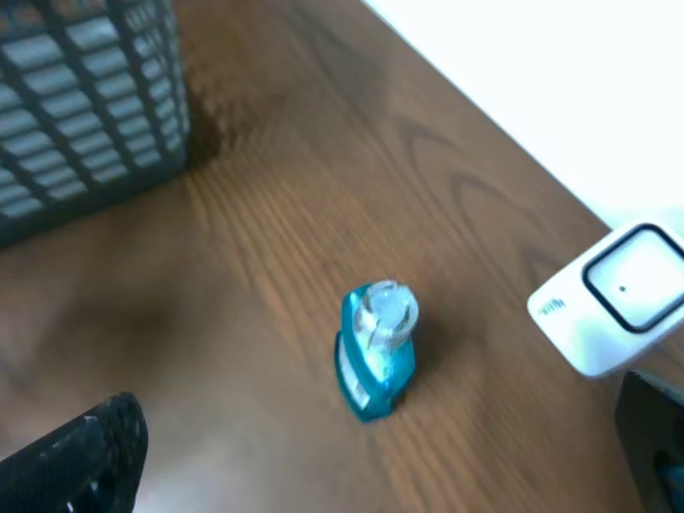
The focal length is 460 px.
Camera-to-pixel (x=656, y=299) range? Use centimeters. A rough figure will do. 37 centimeters
Is pixel (x=651, y=445) nearer than 3 centimeters to the camera or not? no
Looking at this photo, what's the depth of pixel (x=619, y=93)? Use centimeters. A rough figure will do. 41 centimeters
Does pixel (x=512, y=180) appear closer to the camera than pixel (x=428, y=298) in this picture? no
need distance pixel (x=656, y=299) to pixel (x=603, y=379)
Use centimeters. A rough figure will do. 9 centimeters
Estimate the camera's range to pixel (x=603, y=379). Use centimeters. A rough figure will do. 41 centimeters
